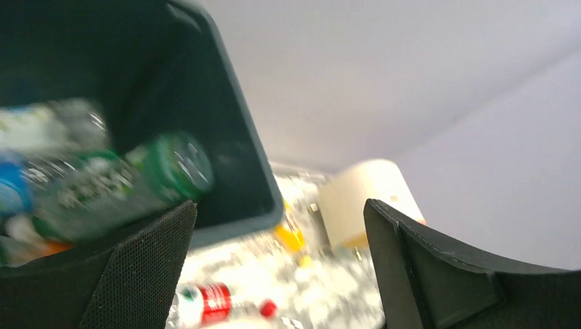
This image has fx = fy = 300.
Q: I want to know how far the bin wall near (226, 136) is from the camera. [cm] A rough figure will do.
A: 30 centimetres
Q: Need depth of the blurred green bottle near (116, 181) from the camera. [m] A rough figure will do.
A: 0.27 metres
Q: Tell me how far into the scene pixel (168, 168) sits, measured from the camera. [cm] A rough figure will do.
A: 26 centimetres
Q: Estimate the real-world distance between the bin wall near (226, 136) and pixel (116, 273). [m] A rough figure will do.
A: 0.22 metres
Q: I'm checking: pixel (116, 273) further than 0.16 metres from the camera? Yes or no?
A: No
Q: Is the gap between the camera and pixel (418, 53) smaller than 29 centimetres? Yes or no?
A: No
